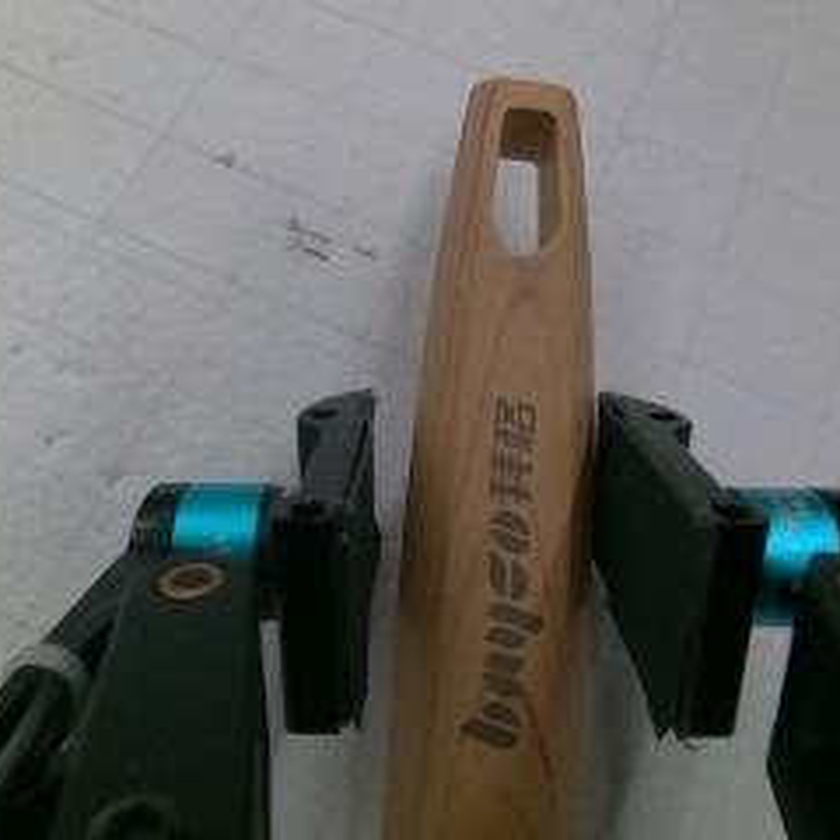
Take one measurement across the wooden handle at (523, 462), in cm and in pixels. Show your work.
Real size ~ 1.9 cm
Edge pixels: (413, 457), (588, 466)
Size in pixels = sqrt((588 - 413)**2 + (466 - 457)**2) = 175 px
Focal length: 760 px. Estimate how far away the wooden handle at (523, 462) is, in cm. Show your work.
Depth = focal length * real size / size in pixels = 760 * 1.9 / 175 = 8.3 cm
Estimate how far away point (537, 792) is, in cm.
8.2
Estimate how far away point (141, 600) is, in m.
0.064
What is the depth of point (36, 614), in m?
0.104
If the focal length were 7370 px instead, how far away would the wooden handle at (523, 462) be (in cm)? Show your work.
Depth = focal length * real size / size in pixels = 7370 * 1.9 / 175 = 80.0 cm
